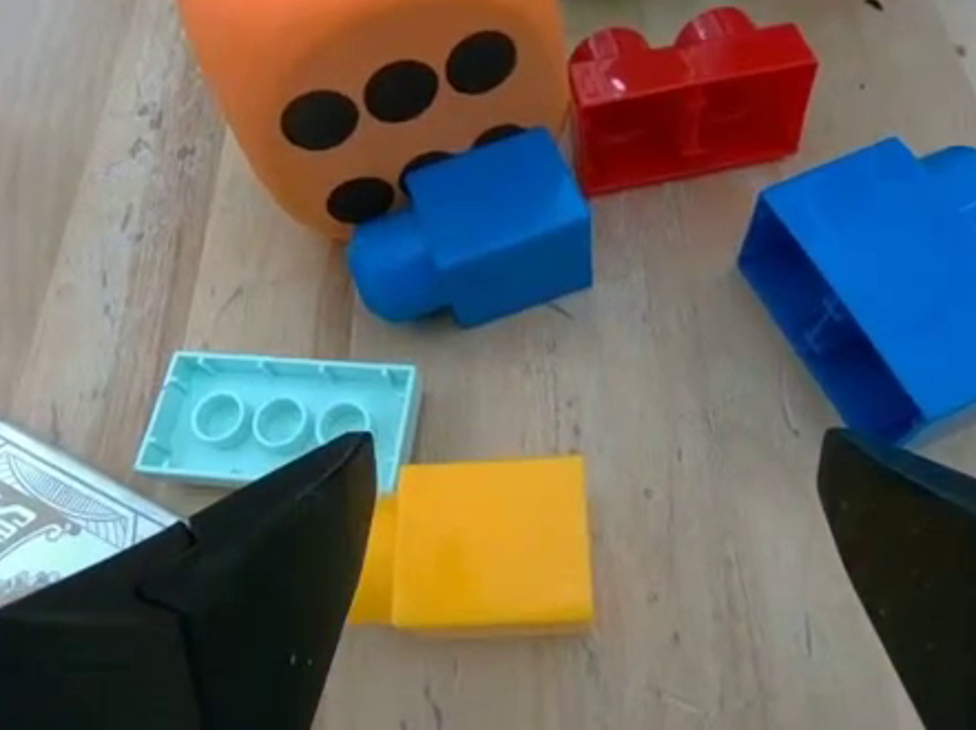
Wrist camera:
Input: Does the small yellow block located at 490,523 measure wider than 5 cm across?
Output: no
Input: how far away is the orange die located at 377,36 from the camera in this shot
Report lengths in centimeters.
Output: It's about 14.5 cm away.
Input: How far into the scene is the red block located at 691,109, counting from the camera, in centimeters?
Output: It's roughly 18.8 cm from the lens.
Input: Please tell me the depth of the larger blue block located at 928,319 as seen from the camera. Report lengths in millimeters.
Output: 148 mm from the camera.
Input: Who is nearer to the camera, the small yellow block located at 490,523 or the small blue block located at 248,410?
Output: The small yellow block is nearer the lens.
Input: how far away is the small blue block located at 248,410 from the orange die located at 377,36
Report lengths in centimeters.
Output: 9.3 cm
